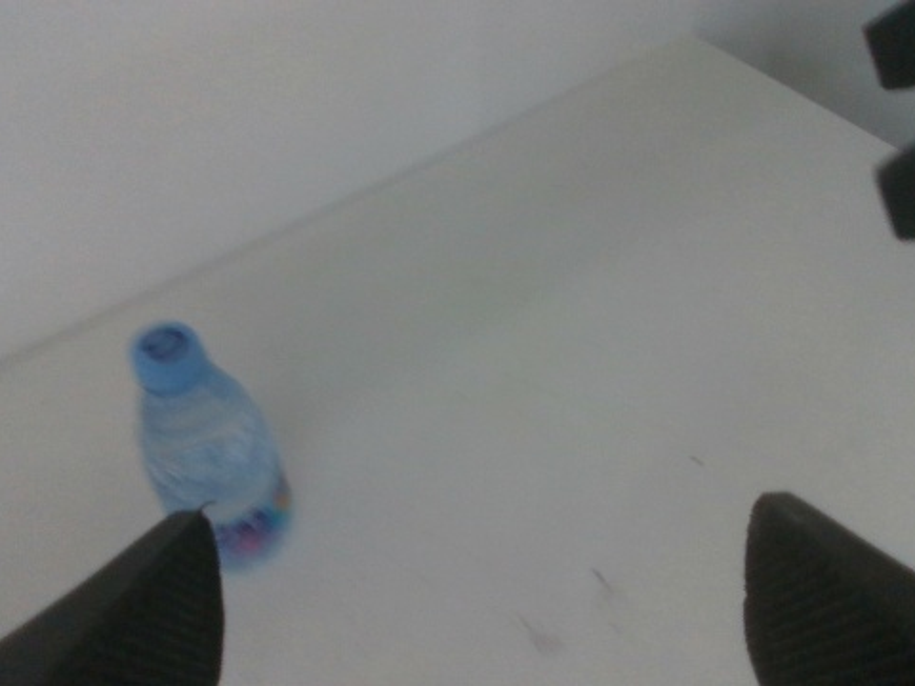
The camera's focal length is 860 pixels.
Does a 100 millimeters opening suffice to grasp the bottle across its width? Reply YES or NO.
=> YES
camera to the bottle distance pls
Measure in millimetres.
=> 422
